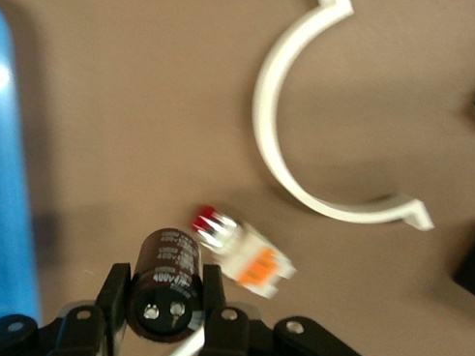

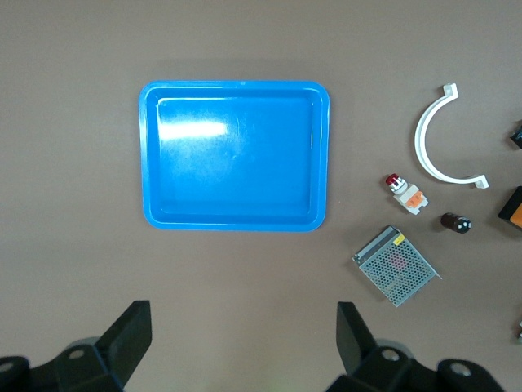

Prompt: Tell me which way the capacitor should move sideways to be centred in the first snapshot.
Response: right

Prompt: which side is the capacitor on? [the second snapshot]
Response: right

